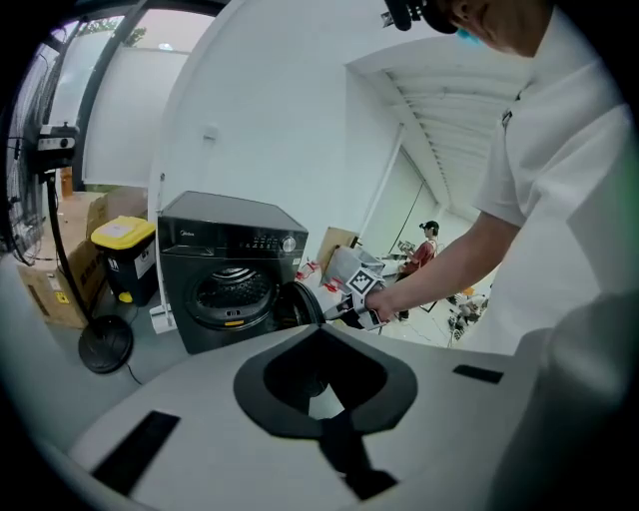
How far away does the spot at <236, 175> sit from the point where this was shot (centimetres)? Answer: 97.7cm
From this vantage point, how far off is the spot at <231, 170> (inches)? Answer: 36.9in
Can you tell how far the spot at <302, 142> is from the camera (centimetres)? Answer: 111.0cm
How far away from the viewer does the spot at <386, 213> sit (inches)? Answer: 99.1in
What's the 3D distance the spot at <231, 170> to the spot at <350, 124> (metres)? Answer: 1.229m
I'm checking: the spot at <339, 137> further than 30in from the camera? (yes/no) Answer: yes
